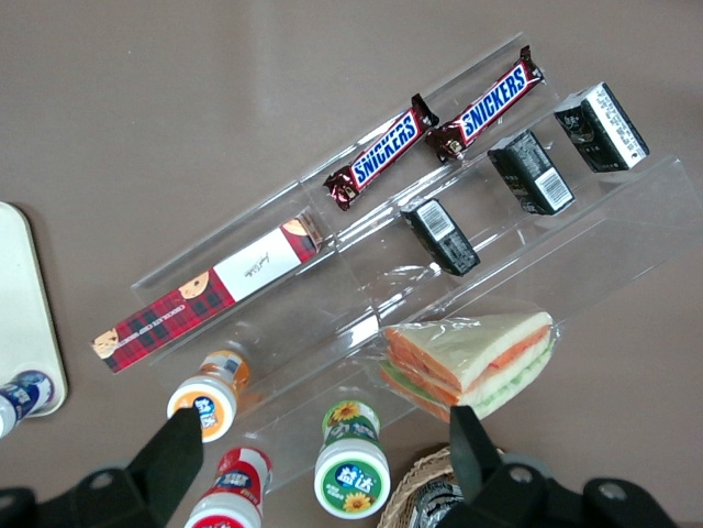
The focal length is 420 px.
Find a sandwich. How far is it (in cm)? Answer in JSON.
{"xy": [471, 356], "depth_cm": 28.3}
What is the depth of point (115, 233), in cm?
50.2
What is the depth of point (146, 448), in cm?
11.3
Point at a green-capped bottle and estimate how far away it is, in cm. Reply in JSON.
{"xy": [352, 474], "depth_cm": 30.2}
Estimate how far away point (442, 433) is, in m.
0.548
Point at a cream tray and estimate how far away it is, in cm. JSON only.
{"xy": [22, 298], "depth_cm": 50.9}
